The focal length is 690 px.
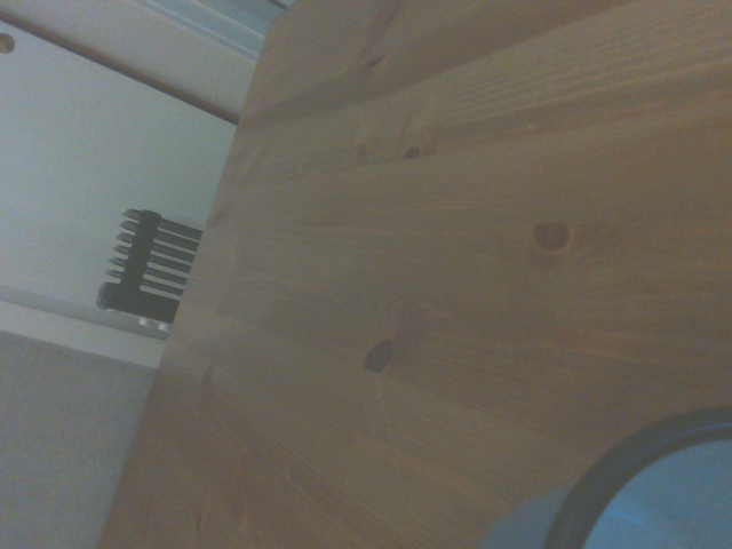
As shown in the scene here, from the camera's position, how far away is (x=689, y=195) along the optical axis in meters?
0.263

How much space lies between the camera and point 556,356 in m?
0.296

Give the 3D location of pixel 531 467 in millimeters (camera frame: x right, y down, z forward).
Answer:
(70, 77, 290)

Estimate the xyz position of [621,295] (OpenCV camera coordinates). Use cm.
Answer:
(10.3, 0.5, 27.6)

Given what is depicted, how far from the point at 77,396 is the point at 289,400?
42.6cm

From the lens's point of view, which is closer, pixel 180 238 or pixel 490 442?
pixel 490 442

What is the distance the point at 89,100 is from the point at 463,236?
2370 mm

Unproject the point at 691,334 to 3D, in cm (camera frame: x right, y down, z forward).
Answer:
(11.5, 1.8, 24.5)

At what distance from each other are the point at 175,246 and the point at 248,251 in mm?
1590

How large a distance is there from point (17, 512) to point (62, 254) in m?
1.721

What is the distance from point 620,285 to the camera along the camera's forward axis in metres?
0.278

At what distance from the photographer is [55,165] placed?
2.375m

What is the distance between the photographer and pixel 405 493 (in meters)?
0.356

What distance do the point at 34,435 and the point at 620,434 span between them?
0.723 m

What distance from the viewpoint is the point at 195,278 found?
32.44 inches

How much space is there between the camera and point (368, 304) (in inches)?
17.64

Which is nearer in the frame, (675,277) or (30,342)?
(675,277)

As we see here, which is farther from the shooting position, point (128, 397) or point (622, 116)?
point (128, 397)

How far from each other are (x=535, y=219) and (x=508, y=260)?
0.024m

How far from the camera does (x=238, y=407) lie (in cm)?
58.4

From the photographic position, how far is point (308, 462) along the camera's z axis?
452 mm

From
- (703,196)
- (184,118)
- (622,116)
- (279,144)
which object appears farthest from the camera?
(184,118)

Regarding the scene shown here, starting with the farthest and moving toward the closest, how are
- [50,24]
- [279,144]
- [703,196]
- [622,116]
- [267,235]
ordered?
[50,24] → [279,144] → [267,235] → [622,116] → [703,196]
